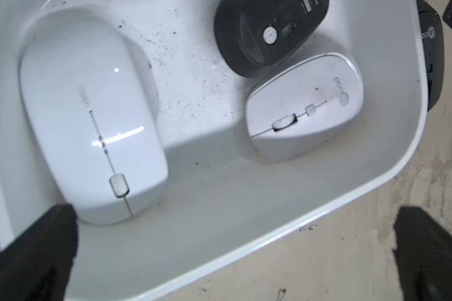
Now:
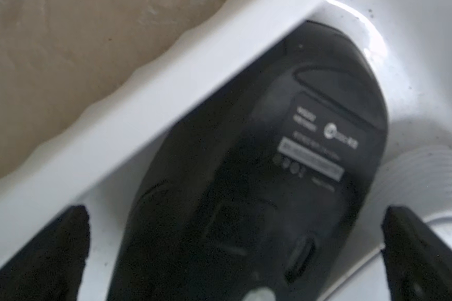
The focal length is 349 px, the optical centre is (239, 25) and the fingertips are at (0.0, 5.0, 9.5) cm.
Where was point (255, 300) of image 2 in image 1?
[270, 31]
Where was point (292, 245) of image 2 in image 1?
[288, 21]
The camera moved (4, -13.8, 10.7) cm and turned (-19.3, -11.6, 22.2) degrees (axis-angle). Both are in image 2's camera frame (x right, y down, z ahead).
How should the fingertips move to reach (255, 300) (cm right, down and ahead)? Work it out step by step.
In image 1: (270, 31)
Lens distortion: small
Without the rotation = (270, 31) rotated by (19.3, 11.6, -22.2) degrees = (322, -119)
Shift in y = -119 - 300 = -419 px
Pixels from centre = -119 - 25 = -144 px
Depth = (focal length * move down - pixels from centre * move ahead) / shift = (349 * (-13.8) - (-144) * 10.7) / (-419) = (-4816.2 - (-1540.8)) / (-419) = -3275.4 / (-419) = 7.8 cm
Right of the camera: about 0.4 cm
Down from the camera: about 5.8 cm
Offset = (right, down, depth) - fingertips = (0.4, 5.8, 7.8) - (0.0, 5.0, 9.5) = (0.4, 0.8, -1.7) cm
Between the fingers? yes
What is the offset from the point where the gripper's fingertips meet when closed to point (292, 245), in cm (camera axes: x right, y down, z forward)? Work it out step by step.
In image 1: (288, 21)
Lens distortion: small
Without the rotation = (288, 21) rotated by (19.3, 11.6, -22.2) degrees = (338, -139)
Shift in y = -139 - 245 = -384 px
Pixels from centre = -139 - 25 = -164 px
Depth = (focal length * move down - pixels from centre * move ahead) / shift = (349 * (-13.8) - (-164) * 10.7) / (-384) = (-4816.2 - (-1754.8)) / (-384) = -3061.4 / (-384) = 8.0 cm
Right of the camera: about 1.2 cm
Down from the camera: about 4.7 cm
Offset = (right, down, depth) - fingertips = (1.2, 4.7, 8.0) - (0.0, 5.0, 9.5) = (1.2, -0.3, -1.5) cm
Between the fingers? yes
